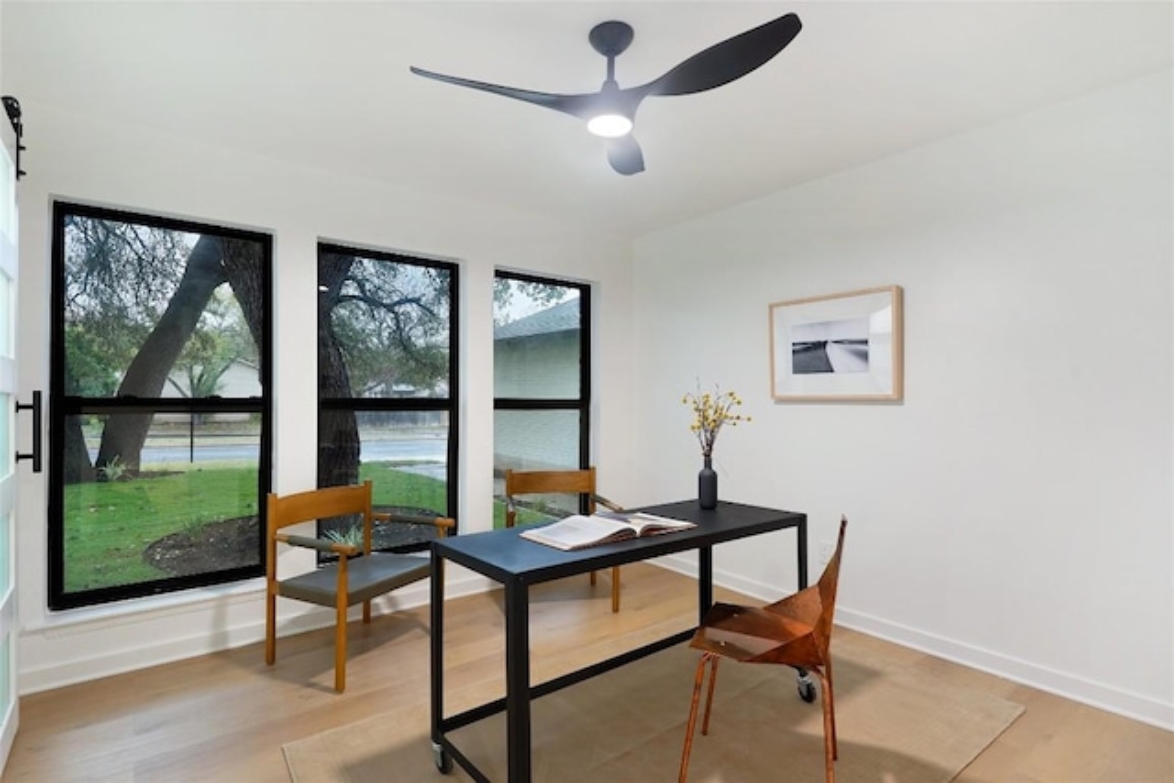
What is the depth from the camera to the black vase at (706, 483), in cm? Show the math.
Edge pixels: (708, 455), (708, 510)
Actual size across the line of sight ≈ 24.4 cm
Size in pixels = 510 − 455 = 55 px
Focal length ≈ 600 px
Distance = focal length × actual size / size in pixels = 600 × 24.4 / 55 = 266.2 cm
